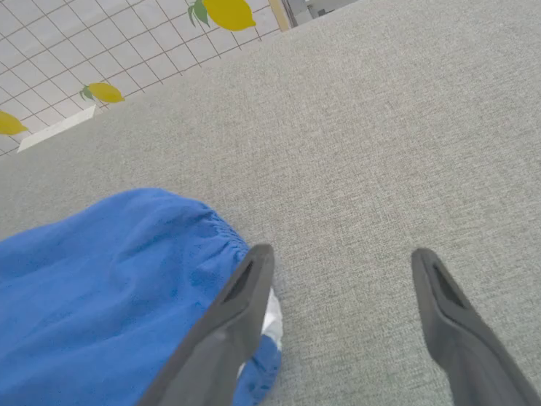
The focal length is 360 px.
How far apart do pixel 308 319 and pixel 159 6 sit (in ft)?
2.505

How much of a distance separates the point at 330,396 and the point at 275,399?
0.076 ft

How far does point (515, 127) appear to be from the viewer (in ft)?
0.553

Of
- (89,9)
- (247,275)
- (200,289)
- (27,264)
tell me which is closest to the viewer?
(247,275)

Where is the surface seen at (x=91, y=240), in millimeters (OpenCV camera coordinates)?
(-94, 20, 208)

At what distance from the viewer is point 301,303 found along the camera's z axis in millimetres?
160

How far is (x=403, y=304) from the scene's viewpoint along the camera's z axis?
142mm

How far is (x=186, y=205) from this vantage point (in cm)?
18.6

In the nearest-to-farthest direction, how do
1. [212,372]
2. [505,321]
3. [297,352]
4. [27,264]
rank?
[212,372]
[505,321]
[297,352]
[27,264]

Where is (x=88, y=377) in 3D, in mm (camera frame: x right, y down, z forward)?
(-72, 70, 152)

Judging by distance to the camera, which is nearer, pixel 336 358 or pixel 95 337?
pixel 336 358

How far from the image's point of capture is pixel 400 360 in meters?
0.131

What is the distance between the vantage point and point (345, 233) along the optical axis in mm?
171

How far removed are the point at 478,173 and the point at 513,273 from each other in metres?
0.053

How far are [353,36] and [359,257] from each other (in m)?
0.192

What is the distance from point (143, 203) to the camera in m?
0.199

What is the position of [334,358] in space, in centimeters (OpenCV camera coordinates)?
(2.6, 6.3, 14.2)

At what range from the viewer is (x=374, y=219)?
0.169 m

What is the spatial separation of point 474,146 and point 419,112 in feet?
0.132

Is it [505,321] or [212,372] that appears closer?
[212,372]

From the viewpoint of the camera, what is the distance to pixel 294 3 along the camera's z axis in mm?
914

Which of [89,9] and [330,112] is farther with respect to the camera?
[89,9]

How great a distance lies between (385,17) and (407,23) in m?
0.024
